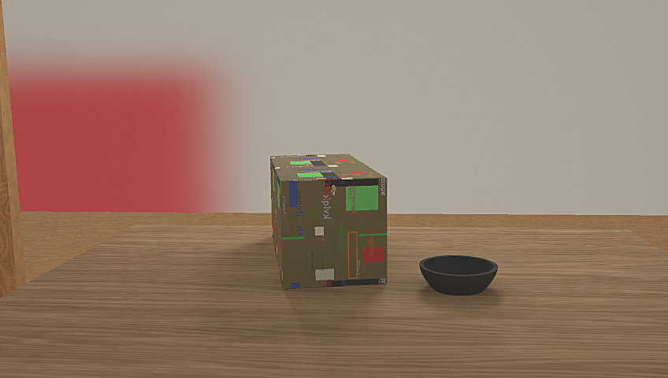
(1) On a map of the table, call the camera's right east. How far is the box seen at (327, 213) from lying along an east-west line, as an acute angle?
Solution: ~82°
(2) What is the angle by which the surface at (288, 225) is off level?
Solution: ~90°
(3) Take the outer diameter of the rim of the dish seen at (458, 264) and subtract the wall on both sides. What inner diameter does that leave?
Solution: ~7.1 cm
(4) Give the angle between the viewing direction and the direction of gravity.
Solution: ~81°
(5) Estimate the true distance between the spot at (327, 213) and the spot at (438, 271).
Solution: ~13.5 cm
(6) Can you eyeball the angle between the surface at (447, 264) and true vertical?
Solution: ~26°
